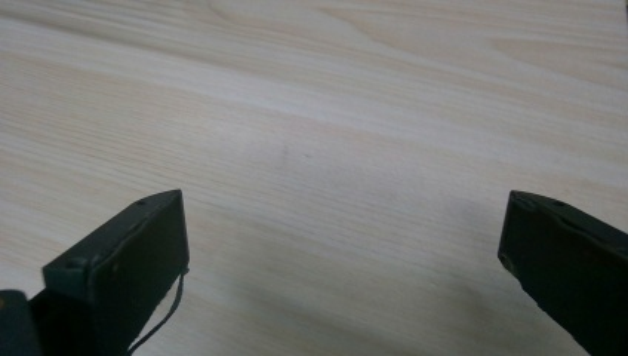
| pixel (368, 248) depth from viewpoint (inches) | 4.5 |
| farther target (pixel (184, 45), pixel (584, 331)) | pixel (184, 45) |
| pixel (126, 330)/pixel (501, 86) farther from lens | pixel (501, 86) |
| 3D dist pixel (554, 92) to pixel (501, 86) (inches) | 0.8 |
